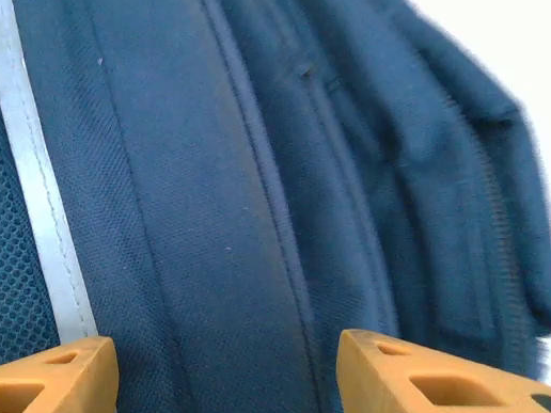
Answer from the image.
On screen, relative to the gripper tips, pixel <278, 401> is lower.
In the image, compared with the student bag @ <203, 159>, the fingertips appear lower.
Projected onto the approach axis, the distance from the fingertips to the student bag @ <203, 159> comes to 2.4 cm.
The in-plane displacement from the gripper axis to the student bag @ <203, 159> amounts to 0.5 cm left and 3.7 cm up.
